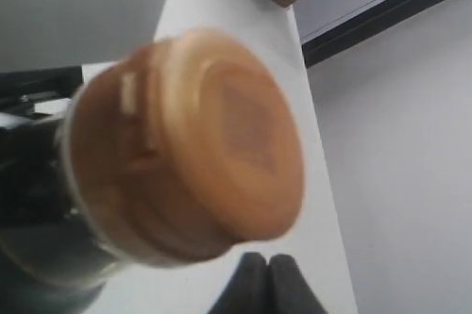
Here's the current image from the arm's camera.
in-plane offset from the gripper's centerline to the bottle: left: 0.01 meters, then up: 0.05 meters
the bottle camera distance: 0.07 meters
